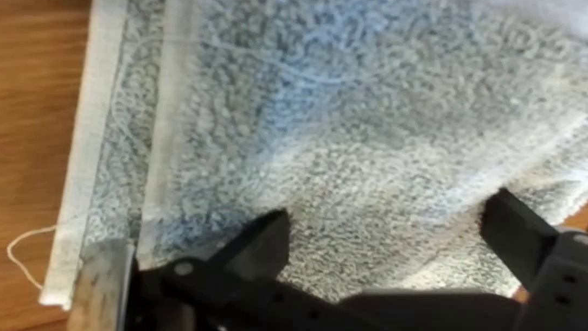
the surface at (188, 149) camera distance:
116 mm
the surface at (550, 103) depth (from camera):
121 mm
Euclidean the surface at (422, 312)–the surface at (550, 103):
81 mm
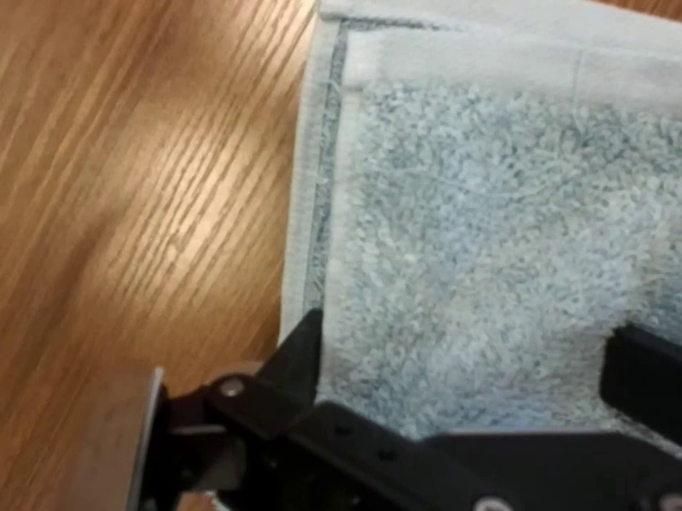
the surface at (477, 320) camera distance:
146 mm
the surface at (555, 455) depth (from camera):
85 mm
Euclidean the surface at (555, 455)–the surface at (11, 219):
160 mm
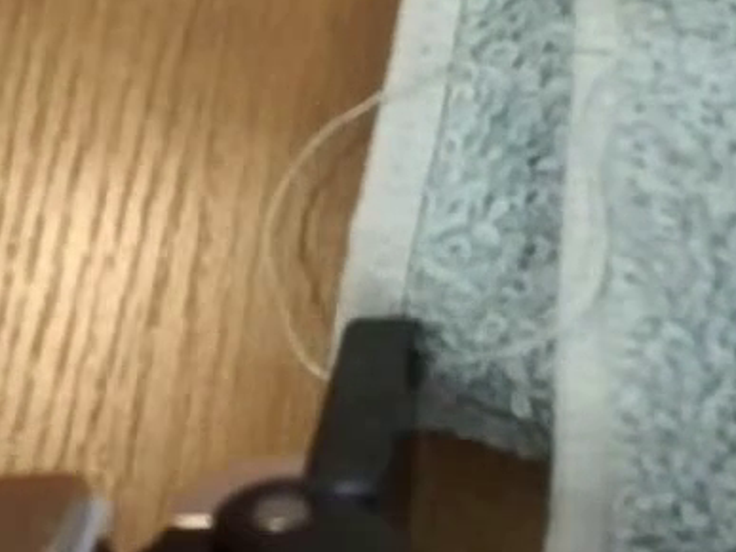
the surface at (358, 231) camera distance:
164 mm
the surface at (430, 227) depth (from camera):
162 mm
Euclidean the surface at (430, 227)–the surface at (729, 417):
41 mm
